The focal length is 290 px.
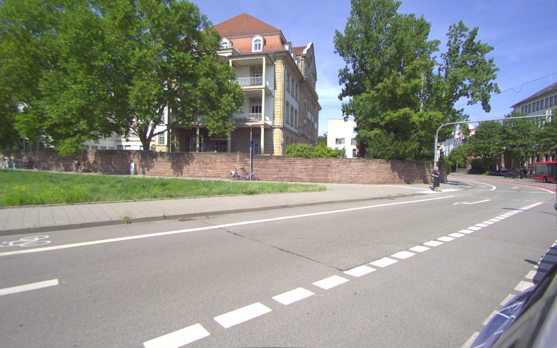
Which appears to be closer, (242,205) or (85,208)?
(85,208)

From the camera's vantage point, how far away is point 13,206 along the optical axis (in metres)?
8.47

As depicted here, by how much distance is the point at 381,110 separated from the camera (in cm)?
2783

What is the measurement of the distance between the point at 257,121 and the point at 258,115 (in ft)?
2.67

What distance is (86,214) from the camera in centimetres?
809

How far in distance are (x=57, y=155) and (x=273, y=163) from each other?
24791 millimetres

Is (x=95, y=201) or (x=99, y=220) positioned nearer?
(x=99, y=220)

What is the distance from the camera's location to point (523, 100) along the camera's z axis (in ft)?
256

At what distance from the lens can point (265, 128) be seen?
37.8m

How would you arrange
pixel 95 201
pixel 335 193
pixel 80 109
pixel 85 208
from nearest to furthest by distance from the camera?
pixel 85 208
pixel 95 201
pixel 335 193
pixel 80 109

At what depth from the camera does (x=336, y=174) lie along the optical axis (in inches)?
1014

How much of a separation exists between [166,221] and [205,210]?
1518 mm

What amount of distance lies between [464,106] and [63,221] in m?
31.0

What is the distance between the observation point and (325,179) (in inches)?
1007

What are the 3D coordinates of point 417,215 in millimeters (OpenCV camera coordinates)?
(4845, 1468, 9772)

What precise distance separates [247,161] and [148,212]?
16.7 meters

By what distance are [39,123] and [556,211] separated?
125ft

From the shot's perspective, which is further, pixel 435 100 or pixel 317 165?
pixel 435 100

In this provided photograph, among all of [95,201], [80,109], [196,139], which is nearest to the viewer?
[95,201]

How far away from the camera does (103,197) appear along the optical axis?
10620 millimetres

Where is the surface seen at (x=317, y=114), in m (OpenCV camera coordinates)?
(10.77, -13.60, 71.92)

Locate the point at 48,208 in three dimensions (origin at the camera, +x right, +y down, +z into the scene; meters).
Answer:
(-6.76, 1.09, 8.61)

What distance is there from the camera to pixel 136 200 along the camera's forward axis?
10.6 m
